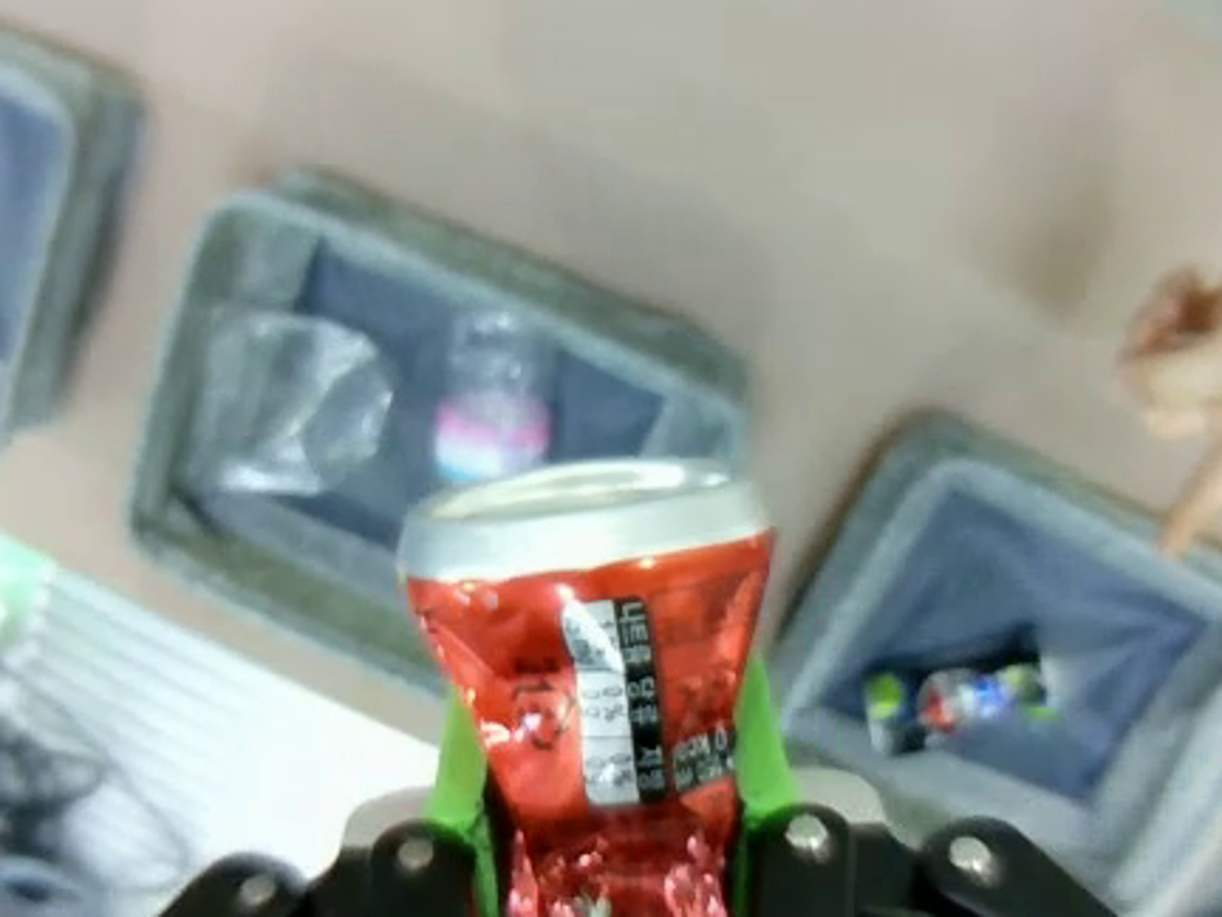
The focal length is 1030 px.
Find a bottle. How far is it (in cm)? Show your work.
Pixel: (490, 434)
Endpoints: (444, 394), (548, 399)
Apparent span = √((548 - 444)² + (399 - 394)²) = 104 px
Physical span ≈ 5.4 cm
Depth = focal length · physical span / apparent span = 1030 · 5.4 / 104 = 53.5 cm
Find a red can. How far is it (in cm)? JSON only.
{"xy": [584, 592], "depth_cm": 11.0}
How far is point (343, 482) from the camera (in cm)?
58.5
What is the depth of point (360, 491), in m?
0.586
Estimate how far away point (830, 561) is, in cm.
54.1
